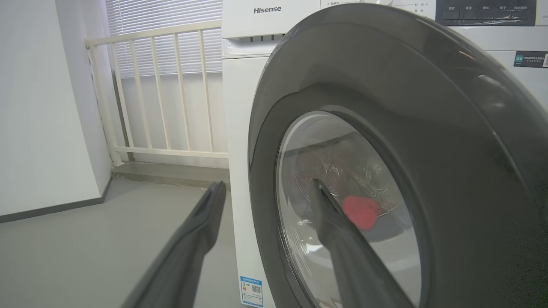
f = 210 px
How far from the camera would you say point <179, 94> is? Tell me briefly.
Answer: That's 4.4 ft.
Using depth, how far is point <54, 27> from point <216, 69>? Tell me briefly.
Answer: approx 2.8 ft
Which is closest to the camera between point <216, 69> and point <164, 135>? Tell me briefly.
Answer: The nearer one is point <216, 69>.
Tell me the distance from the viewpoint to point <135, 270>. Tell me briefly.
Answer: About 2.6 ft.
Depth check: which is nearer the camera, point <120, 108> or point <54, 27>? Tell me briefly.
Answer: point <54, 27>
